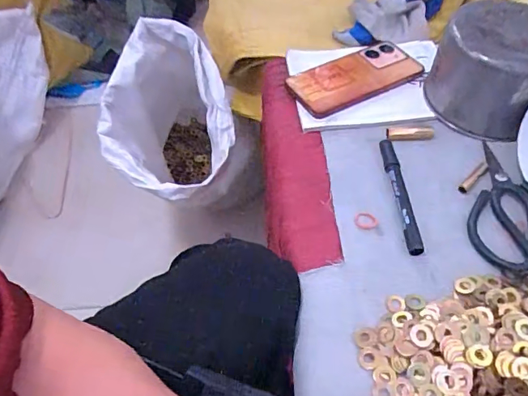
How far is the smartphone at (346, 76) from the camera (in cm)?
57.4
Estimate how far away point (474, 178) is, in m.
0.474
